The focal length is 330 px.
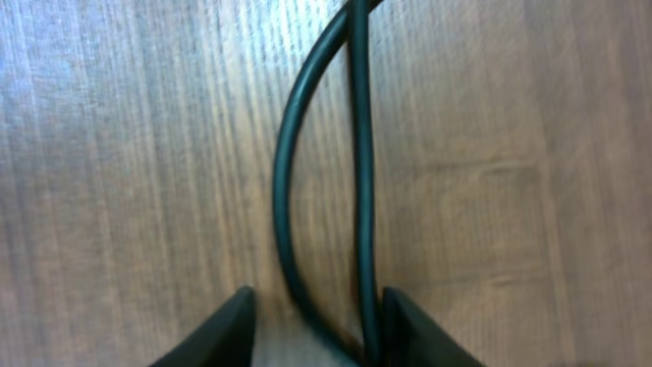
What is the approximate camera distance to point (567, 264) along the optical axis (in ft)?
0.351

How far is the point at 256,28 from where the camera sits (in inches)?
3.87

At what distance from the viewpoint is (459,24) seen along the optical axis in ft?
0.340

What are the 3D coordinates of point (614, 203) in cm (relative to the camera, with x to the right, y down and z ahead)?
(9.7, 0.7, 10.8)

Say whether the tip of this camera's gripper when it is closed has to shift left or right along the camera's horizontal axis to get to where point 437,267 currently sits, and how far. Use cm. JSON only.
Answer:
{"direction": "right", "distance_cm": 3.6}

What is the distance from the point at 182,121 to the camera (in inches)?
3.81

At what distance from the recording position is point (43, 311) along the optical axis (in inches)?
3.70

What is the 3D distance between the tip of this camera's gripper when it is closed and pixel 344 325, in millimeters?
13

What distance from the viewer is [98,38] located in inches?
3.72

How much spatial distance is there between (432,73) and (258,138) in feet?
0.189

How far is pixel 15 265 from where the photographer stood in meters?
0.093

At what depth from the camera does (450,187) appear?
0.340 ft

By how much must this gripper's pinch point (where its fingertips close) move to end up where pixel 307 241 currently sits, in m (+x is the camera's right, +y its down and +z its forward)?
(-0.004, -0.017, 0.005)

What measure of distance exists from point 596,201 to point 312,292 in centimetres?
9.8

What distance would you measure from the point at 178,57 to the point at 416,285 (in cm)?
10.0

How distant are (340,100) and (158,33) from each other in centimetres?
5.7

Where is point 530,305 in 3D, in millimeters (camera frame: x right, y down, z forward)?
(67, 40, 106)

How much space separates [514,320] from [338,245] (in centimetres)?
6.3

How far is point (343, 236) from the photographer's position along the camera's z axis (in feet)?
0.331

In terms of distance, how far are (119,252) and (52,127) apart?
0.040m

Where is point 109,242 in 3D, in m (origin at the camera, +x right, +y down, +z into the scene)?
(-0.062, 0.017, 0.095)
